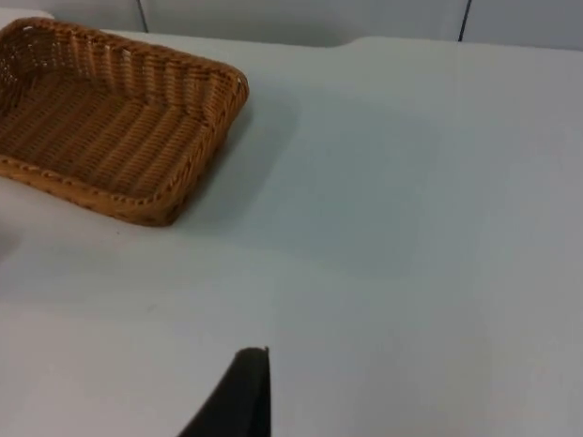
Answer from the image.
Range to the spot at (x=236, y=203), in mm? approx. 556 mm
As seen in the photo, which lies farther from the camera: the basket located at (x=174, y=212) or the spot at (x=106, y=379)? the basket located at (x=174, y=212)
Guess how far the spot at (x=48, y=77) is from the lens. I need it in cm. approx. 66 cm
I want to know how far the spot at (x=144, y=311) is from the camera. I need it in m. approx. 0.49 m
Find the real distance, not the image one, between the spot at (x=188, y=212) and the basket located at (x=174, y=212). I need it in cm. approx. 2 cm
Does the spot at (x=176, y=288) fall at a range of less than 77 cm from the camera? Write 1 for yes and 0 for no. 1
